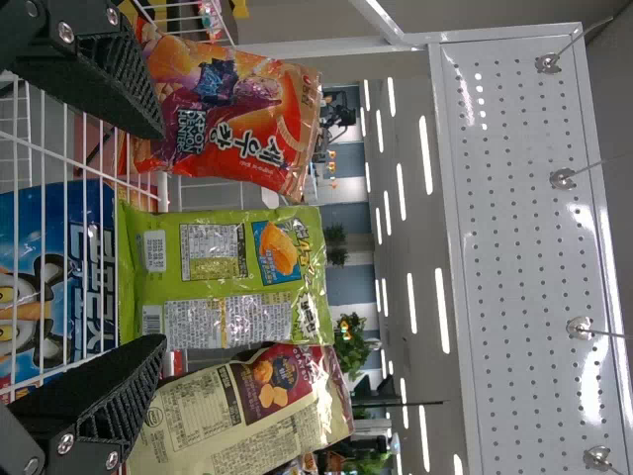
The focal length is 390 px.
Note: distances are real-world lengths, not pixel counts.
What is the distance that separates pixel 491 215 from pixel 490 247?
0.038 meters

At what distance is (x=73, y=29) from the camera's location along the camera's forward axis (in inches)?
3.99

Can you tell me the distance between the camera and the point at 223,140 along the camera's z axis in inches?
16.48

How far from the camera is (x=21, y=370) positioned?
37.6cm

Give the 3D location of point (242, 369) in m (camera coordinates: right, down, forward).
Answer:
(-0.078, 0.135, 0.389)

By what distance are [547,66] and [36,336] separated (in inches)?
25.39

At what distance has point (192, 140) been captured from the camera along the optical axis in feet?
1.380

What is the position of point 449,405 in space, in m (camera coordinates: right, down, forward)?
(1.572, 2.084, 4.738)

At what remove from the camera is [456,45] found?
475 mm

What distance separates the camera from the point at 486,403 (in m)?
0.429

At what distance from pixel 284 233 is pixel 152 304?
0.500ft

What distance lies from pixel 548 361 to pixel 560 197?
0.622 ft

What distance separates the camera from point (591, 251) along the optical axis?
1.467ft

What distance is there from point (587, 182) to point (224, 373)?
18.16 inches

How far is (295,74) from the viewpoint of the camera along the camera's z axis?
45.0 cm

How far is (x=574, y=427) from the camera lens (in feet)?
1.396

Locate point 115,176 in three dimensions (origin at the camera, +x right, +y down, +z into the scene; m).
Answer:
(-0.199, -0.057, 0.375)

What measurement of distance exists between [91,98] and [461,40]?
0.471 metres
